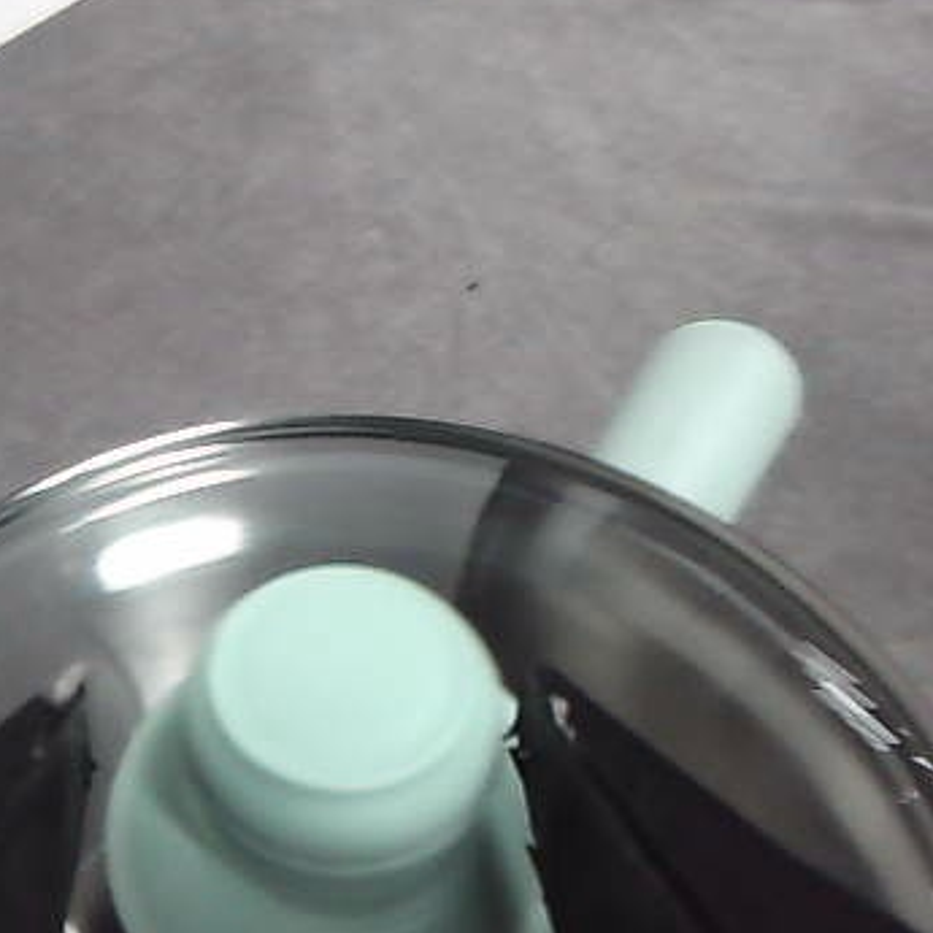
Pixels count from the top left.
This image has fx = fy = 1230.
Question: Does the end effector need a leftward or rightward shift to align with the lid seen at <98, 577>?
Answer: left

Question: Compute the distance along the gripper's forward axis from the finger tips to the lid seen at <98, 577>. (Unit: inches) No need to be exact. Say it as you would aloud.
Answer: three inches

